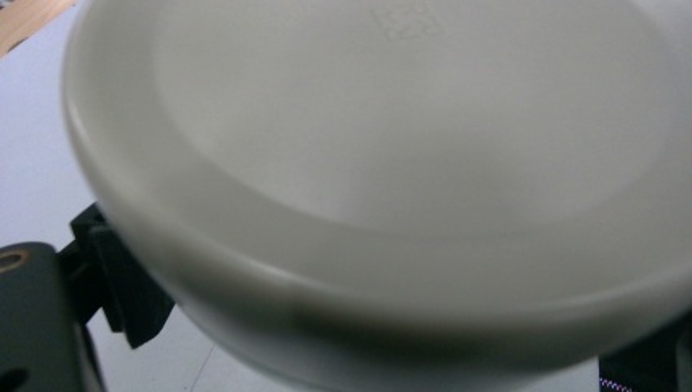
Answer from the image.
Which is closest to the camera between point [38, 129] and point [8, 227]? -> Point [8, 227]
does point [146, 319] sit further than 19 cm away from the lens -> No
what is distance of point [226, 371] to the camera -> 18.8 cm
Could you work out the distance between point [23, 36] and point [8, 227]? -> 23.9 cm
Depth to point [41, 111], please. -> 28.2 cm
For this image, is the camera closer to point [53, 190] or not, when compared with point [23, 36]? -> Yes
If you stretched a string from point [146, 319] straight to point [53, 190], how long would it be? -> 23.1 cm
